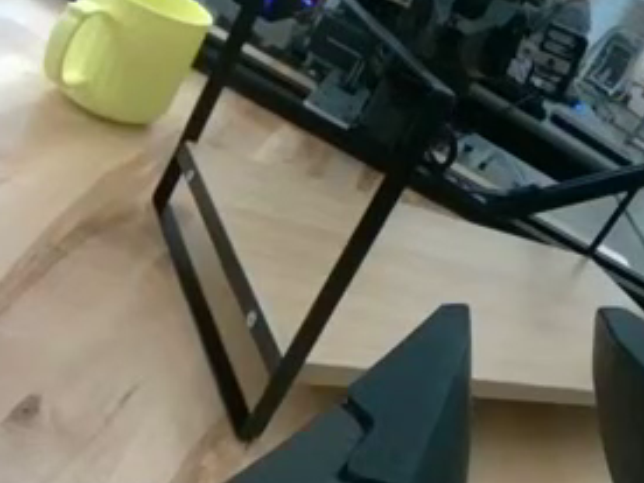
Prompt: Tell me the distance from the viewpoint to the spot at (85, 362). No need to be exact.
Response: 326 millimetres

Prompt: Need the camera-distance difference: the spot at (584, 334) minus the spot at (206, 393). No need to be exact.
Response: 135 millimetres

Prompt: From where this photo was taken, how far away is the spot at (241, 255)? No need to be exact.
Response: 382 millimetres

Prompt: Quick one: depth of the spot at (110, 99)? No need to be exact.
Response: 561 millimetres

